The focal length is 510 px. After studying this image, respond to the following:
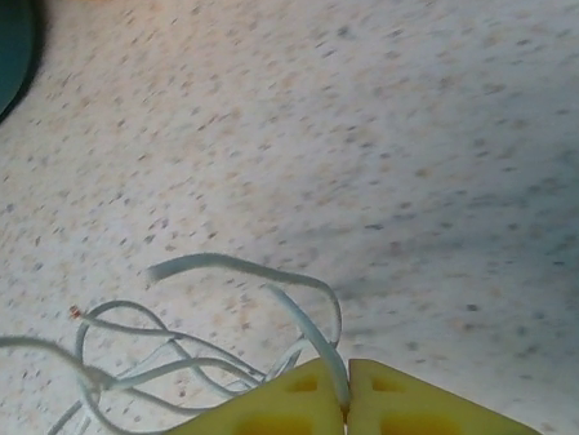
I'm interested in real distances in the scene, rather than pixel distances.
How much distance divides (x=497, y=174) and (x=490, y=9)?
51mm

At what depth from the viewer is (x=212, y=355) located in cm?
18.6

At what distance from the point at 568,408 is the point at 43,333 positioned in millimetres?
213

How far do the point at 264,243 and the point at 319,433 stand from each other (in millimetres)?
114

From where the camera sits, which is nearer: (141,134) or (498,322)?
(498,322)

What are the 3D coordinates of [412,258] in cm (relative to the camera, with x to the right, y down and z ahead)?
(3.7, 1.2, 15.0)

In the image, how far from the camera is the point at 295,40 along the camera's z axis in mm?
181

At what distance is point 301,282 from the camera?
6.65 inches

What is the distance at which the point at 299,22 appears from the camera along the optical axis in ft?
0.593

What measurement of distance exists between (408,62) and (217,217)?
0.289 ft

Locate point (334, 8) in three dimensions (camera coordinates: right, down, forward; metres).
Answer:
(0.016, -0.073, 0.174)

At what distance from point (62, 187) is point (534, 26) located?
207mm

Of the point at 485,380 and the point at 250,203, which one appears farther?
the point at 250,203

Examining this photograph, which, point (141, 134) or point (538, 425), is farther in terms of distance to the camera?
point (141, 134)

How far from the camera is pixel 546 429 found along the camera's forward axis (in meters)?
0.127

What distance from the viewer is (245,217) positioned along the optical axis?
18.5cm

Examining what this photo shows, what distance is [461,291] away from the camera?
14.2cm

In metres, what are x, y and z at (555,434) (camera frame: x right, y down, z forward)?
(0.069, 0.056, 0.126)

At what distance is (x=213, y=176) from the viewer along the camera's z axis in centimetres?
19.5

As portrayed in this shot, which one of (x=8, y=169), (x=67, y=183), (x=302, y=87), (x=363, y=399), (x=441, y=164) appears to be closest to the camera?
(x=363, y=399)

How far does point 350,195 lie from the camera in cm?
16.4

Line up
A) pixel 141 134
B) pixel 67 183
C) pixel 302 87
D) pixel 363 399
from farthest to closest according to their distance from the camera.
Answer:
pixel 67 183 → pixel 141 134 → pixel 302 87 → pixel 363 399
